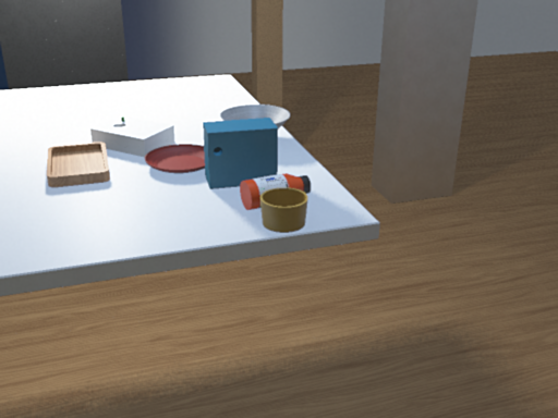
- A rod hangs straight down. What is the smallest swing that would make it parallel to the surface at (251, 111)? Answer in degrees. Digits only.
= 39
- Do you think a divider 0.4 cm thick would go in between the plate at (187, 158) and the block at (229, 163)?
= Yes
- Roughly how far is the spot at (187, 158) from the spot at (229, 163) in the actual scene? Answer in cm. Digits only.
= 16.1
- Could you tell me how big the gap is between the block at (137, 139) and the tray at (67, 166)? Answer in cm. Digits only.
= 1.5
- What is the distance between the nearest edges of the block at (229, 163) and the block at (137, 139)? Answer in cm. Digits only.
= 15.1
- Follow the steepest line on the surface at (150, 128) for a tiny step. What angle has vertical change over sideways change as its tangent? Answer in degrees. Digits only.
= 1
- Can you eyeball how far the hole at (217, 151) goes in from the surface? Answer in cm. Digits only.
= 1.5
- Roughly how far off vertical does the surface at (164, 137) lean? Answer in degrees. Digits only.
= 1
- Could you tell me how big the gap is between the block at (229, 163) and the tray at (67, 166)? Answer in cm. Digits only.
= 16.2
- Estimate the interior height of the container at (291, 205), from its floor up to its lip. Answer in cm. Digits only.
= 4.0
